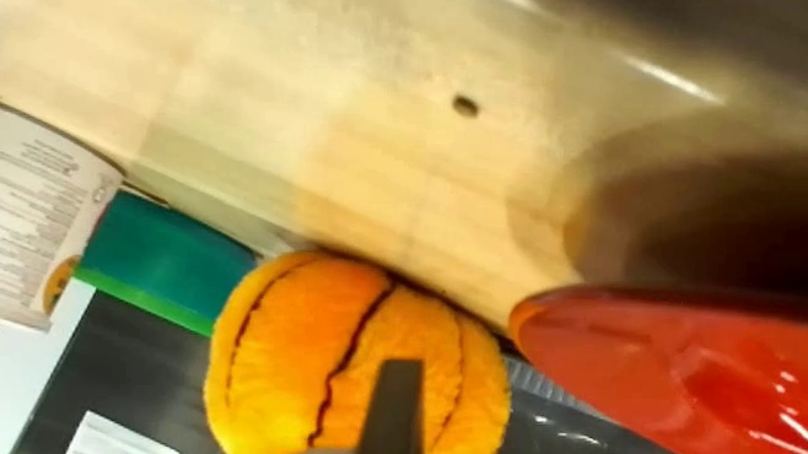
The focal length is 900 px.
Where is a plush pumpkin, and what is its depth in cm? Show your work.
Pixel: (322, 317)
Edge pixels: (210, 354), (508, 402)
Size in pixels = sqrt((508 - 210)^2 + (402 - 354)^2) = 302 px
Real size ≈ 12.9 cm
Depth = focal length * real size / size in pixels = 900 * 12.9 / 302 = 38.4 cm
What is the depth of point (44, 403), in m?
3.050
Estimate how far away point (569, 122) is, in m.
0.153
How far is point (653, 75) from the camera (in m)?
0.126
